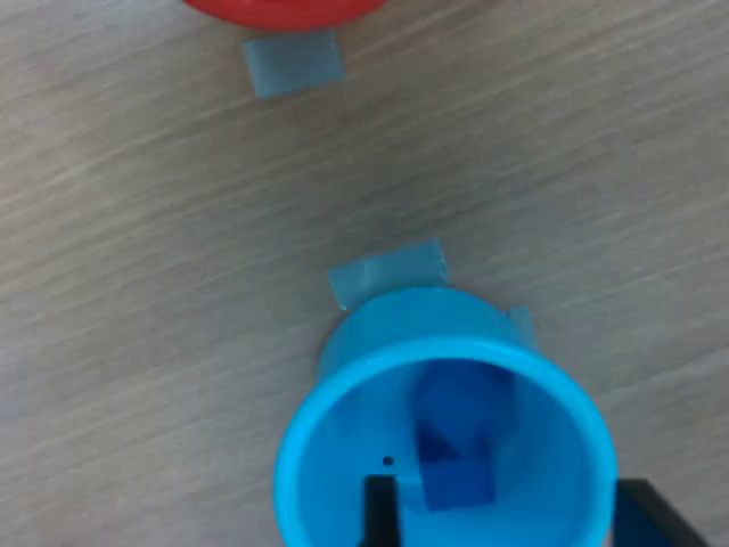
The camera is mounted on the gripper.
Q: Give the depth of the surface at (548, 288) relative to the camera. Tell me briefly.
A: The depth is 264 mm.
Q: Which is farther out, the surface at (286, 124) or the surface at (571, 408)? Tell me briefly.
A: The surface at (286, 124) is farther.
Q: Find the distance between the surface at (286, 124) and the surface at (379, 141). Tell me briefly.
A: approx 33 mm
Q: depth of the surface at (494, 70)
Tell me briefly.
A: I'd say 240 mm.
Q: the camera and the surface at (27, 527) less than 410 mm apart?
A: yes
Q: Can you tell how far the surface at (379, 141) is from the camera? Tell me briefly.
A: I'd estimate 247 mm.
